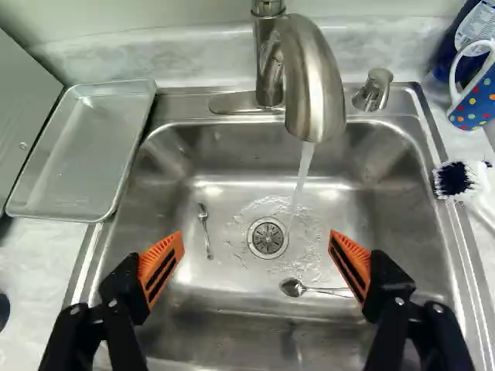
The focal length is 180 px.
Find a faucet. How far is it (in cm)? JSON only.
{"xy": [292, 49], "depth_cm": 14.4}
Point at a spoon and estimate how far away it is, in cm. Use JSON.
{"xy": [292, 287], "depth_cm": 43.4}
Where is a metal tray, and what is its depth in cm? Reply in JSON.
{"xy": [73, 177], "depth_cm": 34.2}
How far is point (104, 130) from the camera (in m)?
0.380
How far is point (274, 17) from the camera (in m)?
0.228
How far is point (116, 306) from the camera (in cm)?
10.0
